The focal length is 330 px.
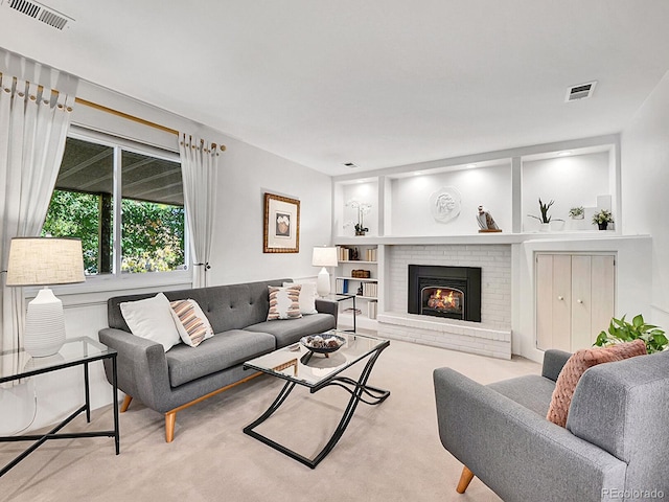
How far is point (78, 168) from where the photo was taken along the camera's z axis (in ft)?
8.60

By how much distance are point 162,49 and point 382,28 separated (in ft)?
4.54

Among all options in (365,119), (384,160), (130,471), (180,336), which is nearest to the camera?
(130,471)

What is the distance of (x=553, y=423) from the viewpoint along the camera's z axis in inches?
50.1

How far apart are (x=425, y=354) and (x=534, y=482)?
9.59 ft

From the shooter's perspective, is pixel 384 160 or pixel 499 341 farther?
pixel 384 160

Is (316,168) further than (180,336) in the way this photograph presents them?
Yes

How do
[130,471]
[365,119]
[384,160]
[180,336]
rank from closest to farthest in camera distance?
[130,471] < [180,336] < [365,119] < [384,160]

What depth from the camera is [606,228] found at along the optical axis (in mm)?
3664

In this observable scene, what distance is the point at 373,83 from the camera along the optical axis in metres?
2.53

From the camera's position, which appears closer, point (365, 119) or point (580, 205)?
point (365, 119)

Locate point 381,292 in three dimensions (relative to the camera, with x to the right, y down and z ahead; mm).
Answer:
(713, 633, 5047)

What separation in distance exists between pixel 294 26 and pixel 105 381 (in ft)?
9.68

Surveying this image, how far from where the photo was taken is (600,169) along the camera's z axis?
3.92 m

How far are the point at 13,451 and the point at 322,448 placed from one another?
6.31ft

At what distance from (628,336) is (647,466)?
1.22 meters

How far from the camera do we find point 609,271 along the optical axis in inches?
124

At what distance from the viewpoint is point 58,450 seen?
2.06 m

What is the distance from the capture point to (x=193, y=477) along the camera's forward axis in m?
1.82

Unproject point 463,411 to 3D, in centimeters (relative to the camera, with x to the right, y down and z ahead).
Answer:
(59, 73, 150)

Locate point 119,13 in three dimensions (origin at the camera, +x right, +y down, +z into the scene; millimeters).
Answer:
(-1151, -1274, 1765)

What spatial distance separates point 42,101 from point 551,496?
357cm

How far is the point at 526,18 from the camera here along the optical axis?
180 cm
